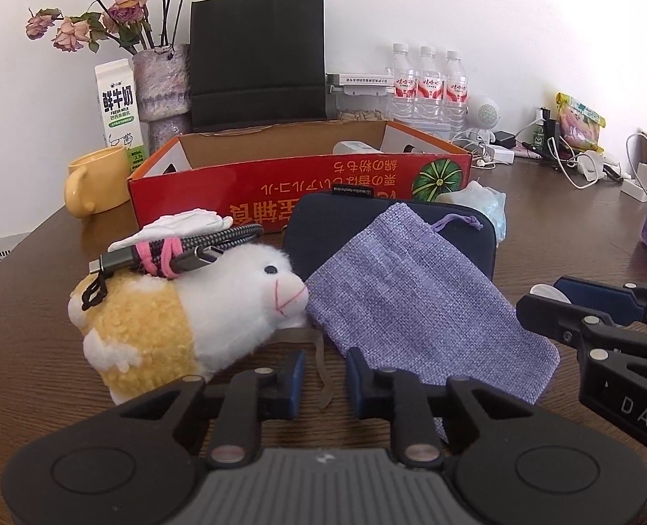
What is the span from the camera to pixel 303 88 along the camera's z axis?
1.807 feet

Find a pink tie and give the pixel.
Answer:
(168, 257)

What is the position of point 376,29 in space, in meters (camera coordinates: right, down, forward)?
(0.114, -0.507, 0.585)

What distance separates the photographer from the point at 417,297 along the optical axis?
0.183 metres

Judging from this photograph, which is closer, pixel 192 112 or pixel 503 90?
pixel 192 112

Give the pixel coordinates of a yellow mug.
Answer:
(93, 184)

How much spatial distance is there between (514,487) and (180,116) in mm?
701

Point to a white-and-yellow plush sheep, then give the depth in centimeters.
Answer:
[186, 317], 13.6 centimeters

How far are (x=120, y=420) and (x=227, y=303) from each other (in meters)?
0.088

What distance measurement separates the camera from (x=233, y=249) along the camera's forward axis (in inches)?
6.82

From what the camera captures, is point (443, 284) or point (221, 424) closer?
point (221, 424)

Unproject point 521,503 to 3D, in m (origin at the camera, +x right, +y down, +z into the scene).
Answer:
(0.034, 0.040, 0.037)

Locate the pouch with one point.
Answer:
(417, 303)

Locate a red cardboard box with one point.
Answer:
(302, 188)

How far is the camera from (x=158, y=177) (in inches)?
9.81

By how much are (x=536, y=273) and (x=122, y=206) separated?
0.499 meters

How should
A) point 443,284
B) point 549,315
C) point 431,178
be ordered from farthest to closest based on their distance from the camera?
point 431,178 → point 443,284 → point 549,315

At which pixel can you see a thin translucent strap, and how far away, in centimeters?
(319, 348), 17.7 centimeters

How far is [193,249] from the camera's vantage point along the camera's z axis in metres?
0.159

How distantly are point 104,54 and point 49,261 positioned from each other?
1.983 ft

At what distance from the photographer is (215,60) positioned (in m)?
0.514

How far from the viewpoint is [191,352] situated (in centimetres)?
13.2

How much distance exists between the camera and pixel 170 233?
176 mm
